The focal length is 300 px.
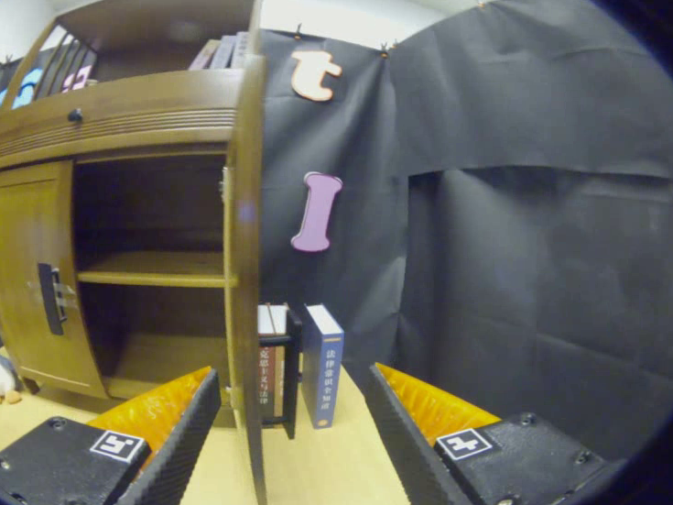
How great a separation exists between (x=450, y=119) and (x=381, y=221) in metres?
0.524

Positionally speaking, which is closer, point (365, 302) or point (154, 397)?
point (154, 397)

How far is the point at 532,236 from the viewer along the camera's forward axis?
559mm

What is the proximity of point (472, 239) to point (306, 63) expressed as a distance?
0.950 metres

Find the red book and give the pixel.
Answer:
(264, 369)

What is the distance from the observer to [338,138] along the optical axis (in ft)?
3.328

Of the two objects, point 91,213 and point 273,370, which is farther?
point 91,213

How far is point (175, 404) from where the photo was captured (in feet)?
0.310

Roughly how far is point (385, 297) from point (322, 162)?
25.36 inches

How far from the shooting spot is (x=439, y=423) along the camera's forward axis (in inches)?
3.61

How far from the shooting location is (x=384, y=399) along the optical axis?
0.394 feet

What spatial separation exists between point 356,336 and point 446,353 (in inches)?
17.84

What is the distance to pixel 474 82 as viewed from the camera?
2.152 ft

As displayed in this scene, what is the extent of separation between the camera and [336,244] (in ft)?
3.588

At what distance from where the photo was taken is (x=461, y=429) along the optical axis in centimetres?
8.5

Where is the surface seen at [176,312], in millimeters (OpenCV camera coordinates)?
(-459, 198, 734)

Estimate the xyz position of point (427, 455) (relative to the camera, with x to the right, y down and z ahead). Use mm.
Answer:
(33, 73, 70)

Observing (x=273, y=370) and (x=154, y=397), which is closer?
(x=154, y=397)

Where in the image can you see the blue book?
[321,365]
